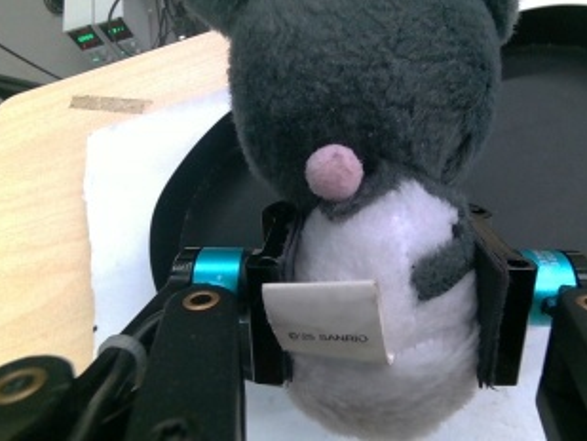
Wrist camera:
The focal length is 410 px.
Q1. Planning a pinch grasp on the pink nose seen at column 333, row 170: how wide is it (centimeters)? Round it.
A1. Probably around 1 cm.

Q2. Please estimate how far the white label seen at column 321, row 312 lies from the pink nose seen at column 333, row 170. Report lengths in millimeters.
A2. It comes to 25 mm.

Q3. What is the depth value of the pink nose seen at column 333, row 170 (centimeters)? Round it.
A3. The camera is 7 cm from the pink nose seen at column 333, row 170.

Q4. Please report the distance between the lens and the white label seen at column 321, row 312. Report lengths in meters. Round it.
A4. Around 0.07 m.

